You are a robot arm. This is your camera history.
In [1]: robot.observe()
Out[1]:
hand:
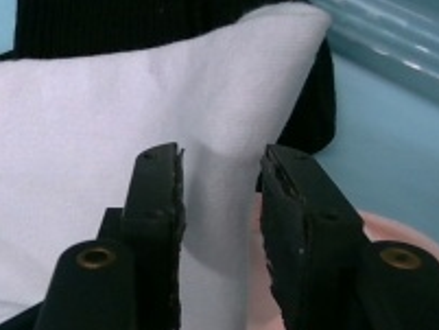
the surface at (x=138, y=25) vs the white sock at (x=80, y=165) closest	The white sock at (x=80, y=165).
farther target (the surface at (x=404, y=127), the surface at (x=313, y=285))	The surface at (x=404, y=127).
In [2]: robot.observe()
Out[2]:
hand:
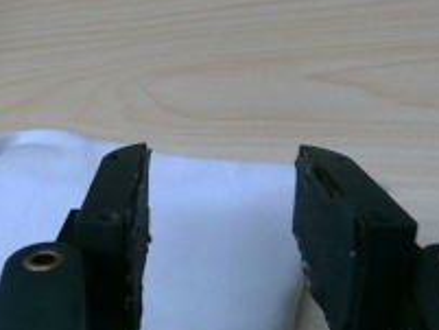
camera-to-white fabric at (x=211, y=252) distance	14.6 centimeters.
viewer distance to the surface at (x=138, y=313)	7.8 centimeters.
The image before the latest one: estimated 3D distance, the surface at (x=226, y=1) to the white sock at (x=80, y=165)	6.9 centimeters.
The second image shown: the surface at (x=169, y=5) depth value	24.0 centimeters.
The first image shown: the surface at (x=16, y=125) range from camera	14.8 centimeters.
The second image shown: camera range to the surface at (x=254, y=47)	21.1 centimeters.
